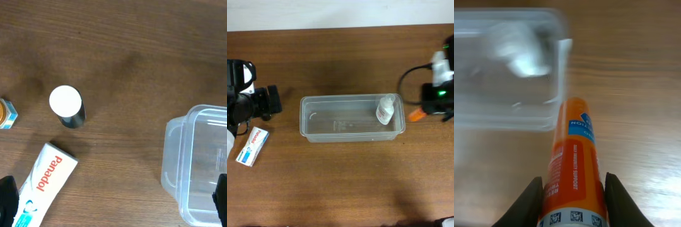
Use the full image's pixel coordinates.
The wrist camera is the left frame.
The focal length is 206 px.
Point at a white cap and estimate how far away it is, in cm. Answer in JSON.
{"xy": [67, 105], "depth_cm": 19.8}
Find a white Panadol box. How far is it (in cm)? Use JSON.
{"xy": [45, 183], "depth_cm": 26.3}
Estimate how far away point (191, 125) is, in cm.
22.2
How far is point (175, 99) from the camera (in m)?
0.329
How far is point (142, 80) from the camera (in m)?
0.325
